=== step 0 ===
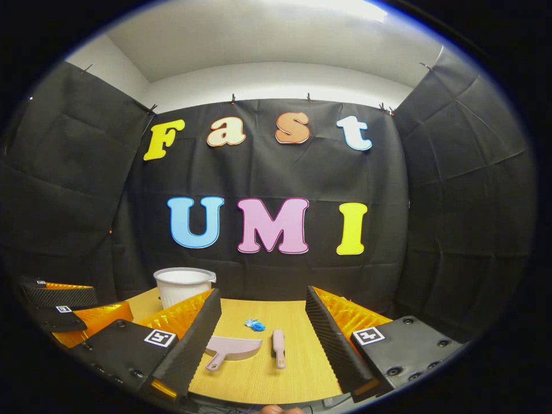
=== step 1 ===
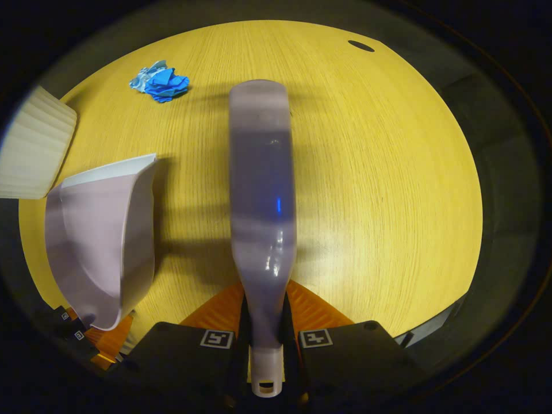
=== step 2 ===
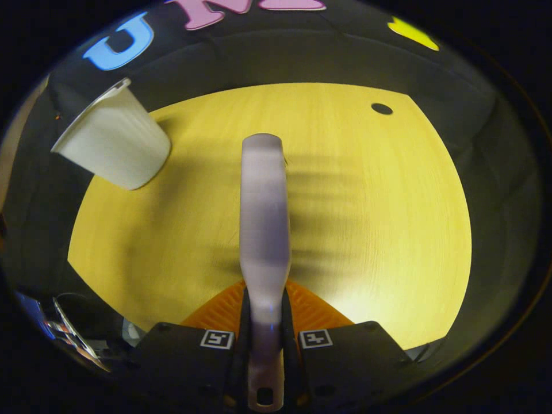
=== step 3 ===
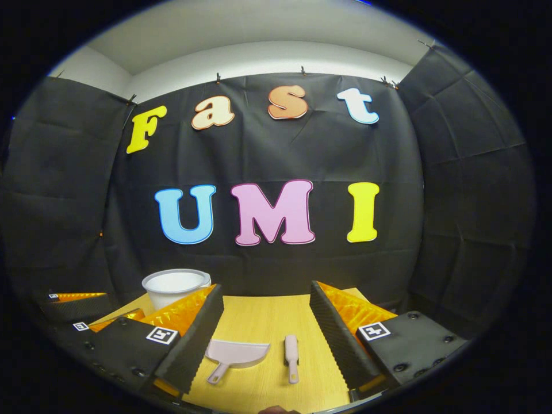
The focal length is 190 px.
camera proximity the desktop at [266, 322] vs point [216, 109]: desktop at [266, 322]
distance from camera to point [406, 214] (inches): 19.1
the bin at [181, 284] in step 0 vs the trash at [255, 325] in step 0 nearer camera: bin
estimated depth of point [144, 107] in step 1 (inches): 5.1
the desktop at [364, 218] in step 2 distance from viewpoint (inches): 9.0
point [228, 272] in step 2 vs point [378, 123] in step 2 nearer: point [228, 272] in step 2
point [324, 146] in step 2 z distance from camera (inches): 11.1
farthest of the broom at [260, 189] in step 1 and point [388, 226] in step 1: point [388, 226] in step 1
